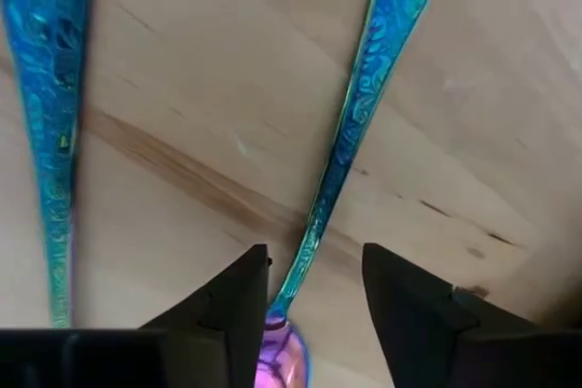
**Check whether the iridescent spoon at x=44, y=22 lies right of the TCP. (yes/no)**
No.

